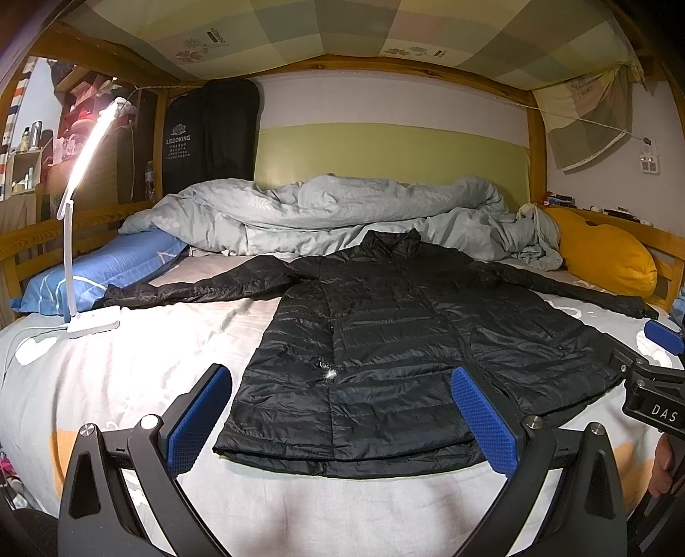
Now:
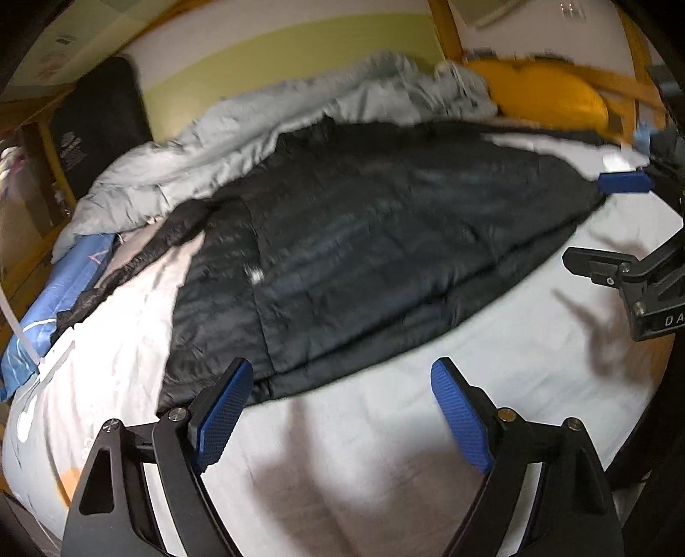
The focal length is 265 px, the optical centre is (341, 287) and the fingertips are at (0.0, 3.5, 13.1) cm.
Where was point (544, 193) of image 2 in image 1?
[571, 371]
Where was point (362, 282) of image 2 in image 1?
[417, 416]
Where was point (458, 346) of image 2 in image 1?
[468, 478]
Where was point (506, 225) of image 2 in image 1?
[532, 398]
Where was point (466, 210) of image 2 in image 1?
[508, 375]
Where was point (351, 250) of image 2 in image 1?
[414, 385]
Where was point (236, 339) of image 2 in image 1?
[306, 421]
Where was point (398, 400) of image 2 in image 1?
[415, 504]
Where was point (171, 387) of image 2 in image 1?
[236, 434]
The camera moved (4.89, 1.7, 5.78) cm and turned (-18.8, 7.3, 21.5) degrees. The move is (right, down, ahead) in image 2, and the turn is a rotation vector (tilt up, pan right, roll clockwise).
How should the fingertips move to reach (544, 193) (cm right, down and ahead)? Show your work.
Same point in image 1: (571, 371)
Lens distortion: too large to triangulate
Depth ≈ 19.8 cm
Right of the camera ≈ 20.8 cm
Down from the camera ≈ -9.7 cm
Offset = (right, down, depth) − fingertips = (20.8, -9.7, 19.8) − (0.0, 3.5, 13.1) = (20.8, -13.2, 6.7) cm
Would the fingertips close on that exact spot? no
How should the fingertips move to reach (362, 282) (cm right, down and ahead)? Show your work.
Same point in image 1: (417, 416)
Lens distortion: too large to triangulate
Depth ≈ 18.4 cm
Right of the camera = (x − centre x) × depth / focal length = (362 − 341) × 18.4 / 265 = 1.5 cm
Down from the camera = (y − centre y) × depth / focal length = (282 − 287) × 18.4 / 265 = -0.3 cm
Offset = (right, down, depth) − fingertips = (1.5, -0.3, 18.4) − (0.0, 3.5, 13.1) = (1.5, -3.8, 5.3) cm
Would the fingertips close on that exact spot? no
